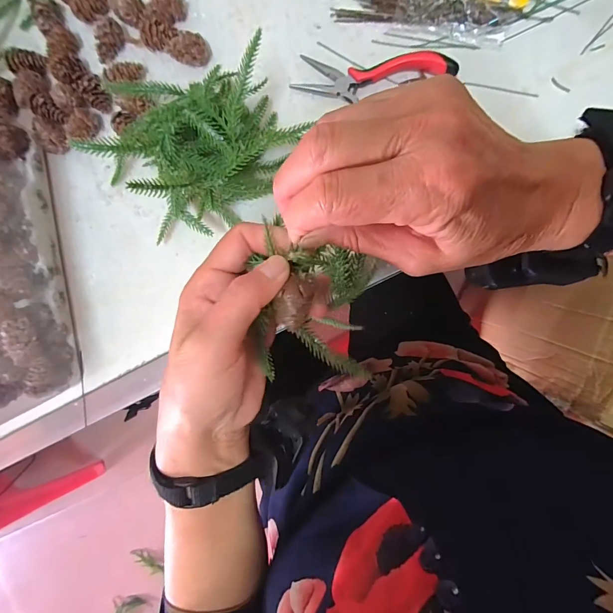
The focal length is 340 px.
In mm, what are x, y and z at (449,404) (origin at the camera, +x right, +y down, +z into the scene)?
(120, 83, 288)

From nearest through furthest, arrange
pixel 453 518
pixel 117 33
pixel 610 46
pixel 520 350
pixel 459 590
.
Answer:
pixel 459 590
pixel 453 518
pixel 610 46
pixel 117 33
pixel 520 350

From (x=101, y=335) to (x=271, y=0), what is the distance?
0.347 m

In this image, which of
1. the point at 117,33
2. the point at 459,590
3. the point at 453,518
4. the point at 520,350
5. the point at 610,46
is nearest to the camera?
the point at 459,590

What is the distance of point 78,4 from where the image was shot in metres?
0.302

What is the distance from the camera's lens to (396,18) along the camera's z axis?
0.282 metres

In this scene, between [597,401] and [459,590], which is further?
[597,401]

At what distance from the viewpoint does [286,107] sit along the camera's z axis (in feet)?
0.990

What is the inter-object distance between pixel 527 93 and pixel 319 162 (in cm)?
25.1

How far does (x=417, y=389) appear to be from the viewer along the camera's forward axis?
0.308 m

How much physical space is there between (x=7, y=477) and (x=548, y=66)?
1340 mm

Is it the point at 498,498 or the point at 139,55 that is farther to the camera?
the point at 139,55

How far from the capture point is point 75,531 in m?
1.274

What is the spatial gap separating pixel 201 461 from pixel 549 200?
21.7 centimetres

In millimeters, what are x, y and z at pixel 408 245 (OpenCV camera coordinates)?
(46, -27, 155)

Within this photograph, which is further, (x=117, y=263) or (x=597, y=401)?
(x=597, y=401)

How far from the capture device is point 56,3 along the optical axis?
1.035ft

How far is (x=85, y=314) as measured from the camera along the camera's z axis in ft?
1.117

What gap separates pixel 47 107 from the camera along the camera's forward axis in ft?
1.021

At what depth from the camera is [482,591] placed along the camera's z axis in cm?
16.3

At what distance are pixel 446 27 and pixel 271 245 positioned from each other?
0.251 metres

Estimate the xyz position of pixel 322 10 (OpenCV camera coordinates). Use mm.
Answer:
(14, -254, 293)

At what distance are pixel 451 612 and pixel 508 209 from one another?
18.5cm
